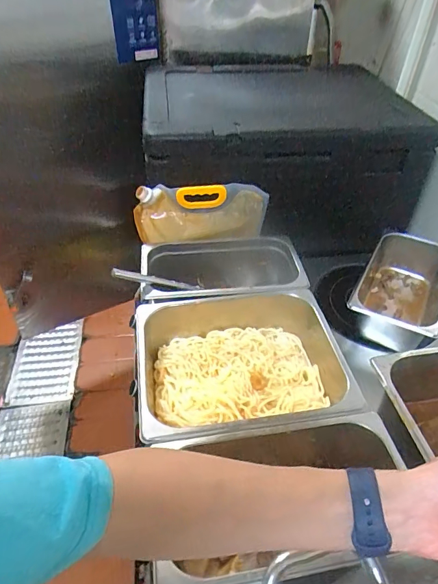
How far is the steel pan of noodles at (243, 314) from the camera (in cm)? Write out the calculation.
Edges: (135, 389), (346, 362)
Actual span ≈ 35.7 cm
Span in pixels = √((346 - 135)² + (389 - 362)²) = 213 px
Focal length ≈ 410 px
Distance = focal length · actual span / span in pixels = 410 · 35.7 / 213 = 68.7 cm
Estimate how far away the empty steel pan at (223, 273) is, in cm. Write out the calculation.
Edges: (141, 273), (300, 260)
Actual span ≈ 33.3 cm
Span in pixels = √((300 - 141)² + (273 - 260)²) = 160 px
Distance = focal length · actual span / span in pixels = 410 · 33.3 / 160 = 85.3 cm
